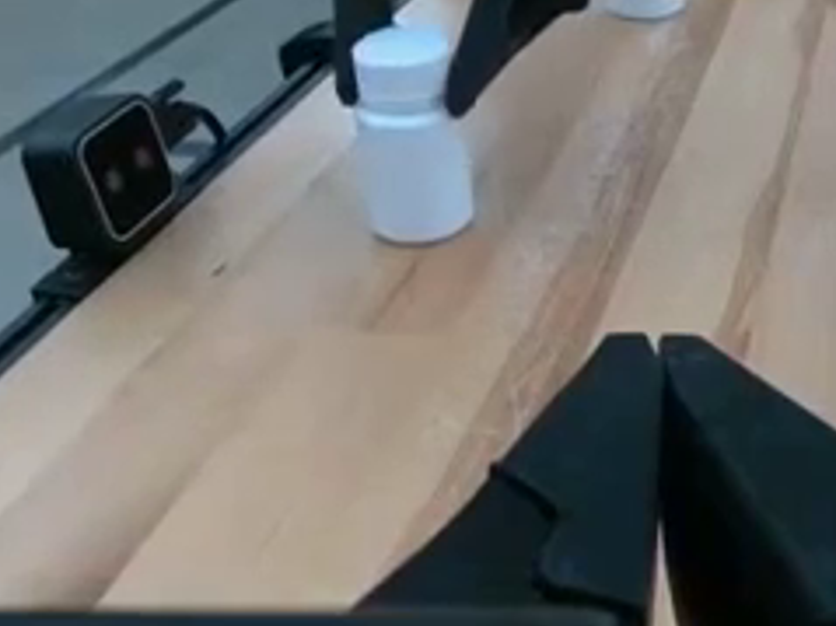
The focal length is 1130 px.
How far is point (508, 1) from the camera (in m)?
0.403
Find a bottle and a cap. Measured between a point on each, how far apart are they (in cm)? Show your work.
Bottle: pixel (411, 148), depth ≈ 39.7 cm
Cap: pixel (404, 54), depth ≈ 39.2 cm
Gap across the image ≈ 3.3 cm
Depth gap = 39.7 − 39.2 = 0.5 cm
Distance = √(gap across the image² + depth gap²) = √(3.3² + 0.5²) = 3.3 cm
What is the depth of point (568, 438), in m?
0.079
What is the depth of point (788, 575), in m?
0.064
